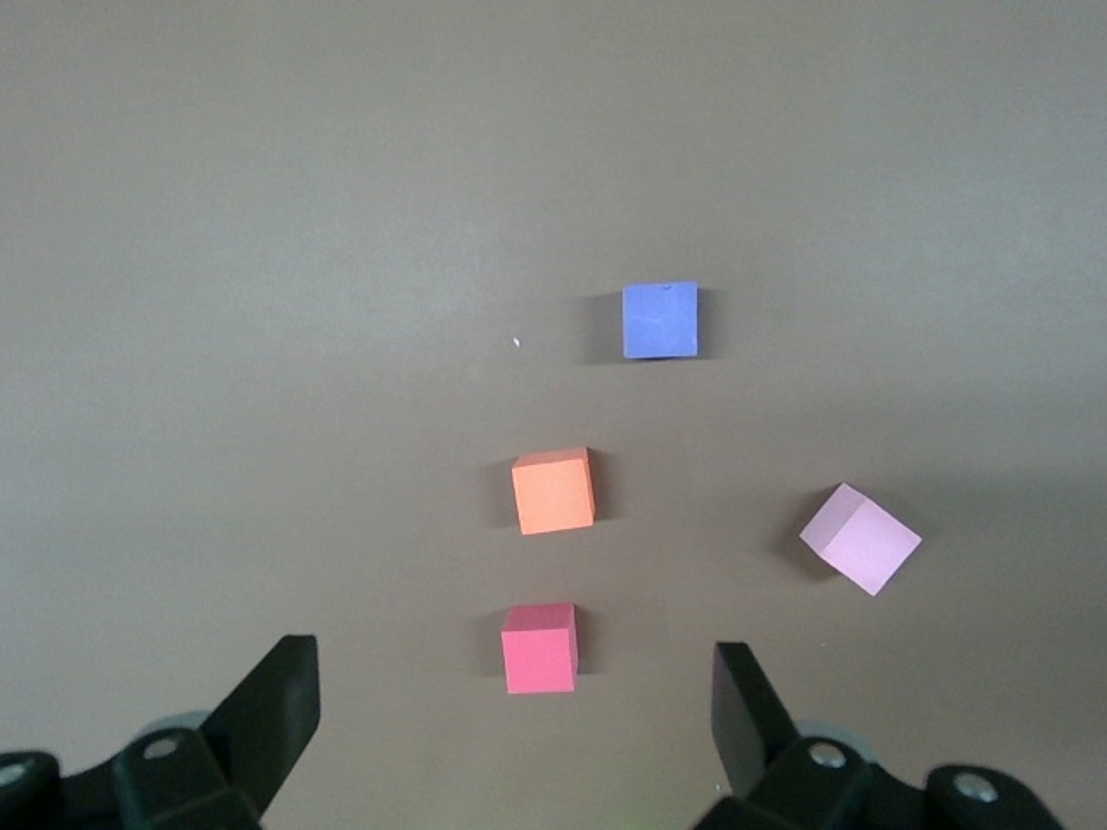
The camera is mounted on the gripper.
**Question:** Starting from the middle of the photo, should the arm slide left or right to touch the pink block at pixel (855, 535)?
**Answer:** Right.

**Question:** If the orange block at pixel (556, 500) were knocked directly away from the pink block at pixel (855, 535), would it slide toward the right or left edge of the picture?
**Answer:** Left.

